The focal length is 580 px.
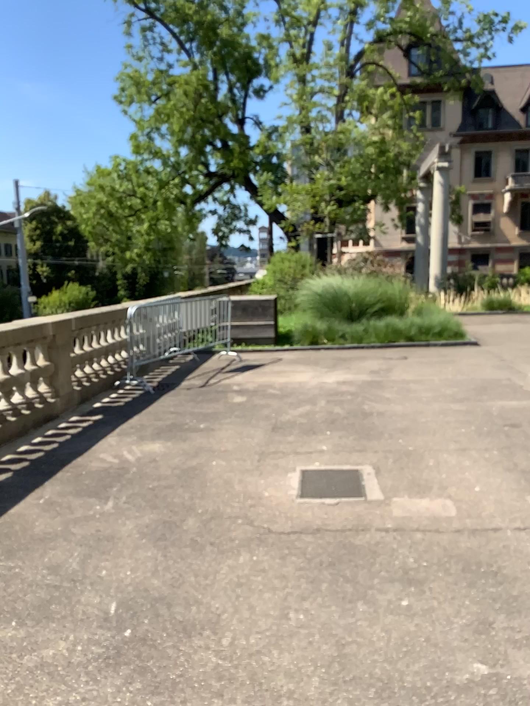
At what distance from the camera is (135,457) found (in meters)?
4.74

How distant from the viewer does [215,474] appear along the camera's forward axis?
167 inches

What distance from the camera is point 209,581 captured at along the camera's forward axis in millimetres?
2803

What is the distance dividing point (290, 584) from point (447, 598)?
0.71 meters

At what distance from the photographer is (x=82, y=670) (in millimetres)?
2225

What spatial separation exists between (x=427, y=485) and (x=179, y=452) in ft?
6.74

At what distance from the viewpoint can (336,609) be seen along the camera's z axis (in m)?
2.52

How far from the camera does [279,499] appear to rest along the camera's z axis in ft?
12.3

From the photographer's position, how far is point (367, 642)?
7.50 ft

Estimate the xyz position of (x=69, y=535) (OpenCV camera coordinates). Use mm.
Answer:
(-1146, 1117, 3402)

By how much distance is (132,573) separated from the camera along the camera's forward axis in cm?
292

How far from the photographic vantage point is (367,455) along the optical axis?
442cm

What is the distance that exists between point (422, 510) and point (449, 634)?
1.15m

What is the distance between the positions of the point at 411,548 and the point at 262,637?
1009 millimetres

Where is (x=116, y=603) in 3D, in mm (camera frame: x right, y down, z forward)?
(-681, 1192, 2662)

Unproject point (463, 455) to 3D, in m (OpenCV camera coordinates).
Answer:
(1.46, 0.80, 4.23)
